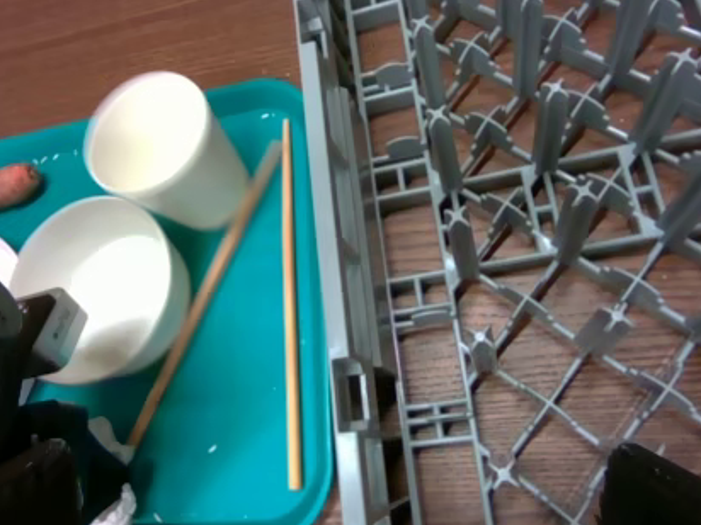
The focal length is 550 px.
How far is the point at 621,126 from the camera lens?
323mm

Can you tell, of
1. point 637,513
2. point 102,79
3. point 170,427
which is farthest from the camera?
point 102,79

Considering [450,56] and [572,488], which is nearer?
[572,488]

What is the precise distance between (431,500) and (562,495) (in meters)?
0.065

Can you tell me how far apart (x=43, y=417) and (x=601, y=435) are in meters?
0.271

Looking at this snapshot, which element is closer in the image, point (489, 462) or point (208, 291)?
point (489, 462)

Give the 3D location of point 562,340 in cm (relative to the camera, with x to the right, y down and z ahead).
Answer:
(11.3, 4.2, 29.7)

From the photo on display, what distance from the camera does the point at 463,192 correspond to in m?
0.320

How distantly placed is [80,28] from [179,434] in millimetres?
367

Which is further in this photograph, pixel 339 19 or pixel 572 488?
pixel 339 19

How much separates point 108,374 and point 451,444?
204 millimetres

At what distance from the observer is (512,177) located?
0.317m

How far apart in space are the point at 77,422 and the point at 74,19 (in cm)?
38.8

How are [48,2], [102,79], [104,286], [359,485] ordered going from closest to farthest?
[359,485], [104,286], [102,79], [48,2]

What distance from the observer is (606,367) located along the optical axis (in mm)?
288

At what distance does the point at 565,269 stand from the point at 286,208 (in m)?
0.175

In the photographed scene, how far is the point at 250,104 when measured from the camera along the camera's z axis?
39.6 cm

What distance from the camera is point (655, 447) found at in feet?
0.884

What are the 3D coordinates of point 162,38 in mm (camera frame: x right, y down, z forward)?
(-154, -184, 449)

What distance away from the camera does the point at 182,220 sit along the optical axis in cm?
34.5

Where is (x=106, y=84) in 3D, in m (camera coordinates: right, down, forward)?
(-0.201, -0.147, 0.450)

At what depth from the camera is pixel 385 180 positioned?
1.121ft

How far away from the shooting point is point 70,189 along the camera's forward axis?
1.381 ft
